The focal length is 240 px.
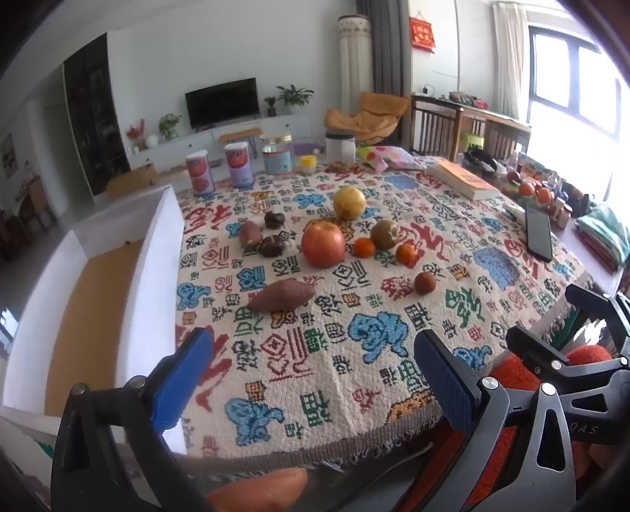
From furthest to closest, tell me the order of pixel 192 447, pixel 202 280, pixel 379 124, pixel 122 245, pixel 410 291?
pixel 379 124
pixel 122 245
pixel 202 280
pixel 410 291
pixel 192 447

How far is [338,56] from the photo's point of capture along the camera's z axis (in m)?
2.21

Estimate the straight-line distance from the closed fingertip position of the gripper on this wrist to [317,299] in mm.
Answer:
194

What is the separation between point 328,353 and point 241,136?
2661 millimetres

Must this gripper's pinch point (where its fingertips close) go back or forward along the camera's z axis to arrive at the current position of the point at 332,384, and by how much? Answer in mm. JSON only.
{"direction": "forward", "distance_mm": 101}

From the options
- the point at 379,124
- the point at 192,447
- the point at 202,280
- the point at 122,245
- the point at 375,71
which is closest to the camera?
the point at 192,447

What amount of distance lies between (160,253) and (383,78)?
289.7cm

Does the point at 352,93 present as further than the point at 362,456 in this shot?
Yes

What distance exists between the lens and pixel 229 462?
16.8cm

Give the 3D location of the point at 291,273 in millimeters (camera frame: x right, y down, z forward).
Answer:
(-31, 19, 363)

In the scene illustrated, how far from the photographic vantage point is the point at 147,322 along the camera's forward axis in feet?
0.70

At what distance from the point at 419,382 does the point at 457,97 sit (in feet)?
8.87

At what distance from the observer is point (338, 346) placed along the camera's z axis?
0.877ft

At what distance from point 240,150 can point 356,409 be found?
1.965 feet

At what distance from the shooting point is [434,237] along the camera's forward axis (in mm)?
415

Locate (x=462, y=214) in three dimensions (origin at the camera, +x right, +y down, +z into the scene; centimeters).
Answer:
(34.1, -10.5, 46.8)

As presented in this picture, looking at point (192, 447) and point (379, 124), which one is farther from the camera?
point (379, 124)

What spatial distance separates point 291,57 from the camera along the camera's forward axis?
2133 millimetres

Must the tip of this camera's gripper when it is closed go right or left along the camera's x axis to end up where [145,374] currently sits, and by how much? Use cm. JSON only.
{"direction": "left", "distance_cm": 15.5}

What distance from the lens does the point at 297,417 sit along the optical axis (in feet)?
0.68

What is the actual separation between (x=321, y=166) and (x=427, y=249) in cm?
45.5

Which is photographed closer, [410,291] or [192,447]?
[192,447]

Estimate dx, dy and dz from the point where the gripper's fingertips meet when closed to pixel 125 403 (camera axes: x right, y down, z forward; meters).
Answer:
(-0.058, 0.010, -0.082)

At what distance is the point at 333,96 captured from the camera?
254.7 centimetres

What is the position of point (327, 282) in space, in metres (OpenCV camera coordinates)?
(0.022, 0.031, 0.346)

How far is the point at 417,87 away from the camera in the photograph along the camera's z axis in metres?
1.91

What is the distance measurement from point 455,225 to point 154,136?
10.398 feet
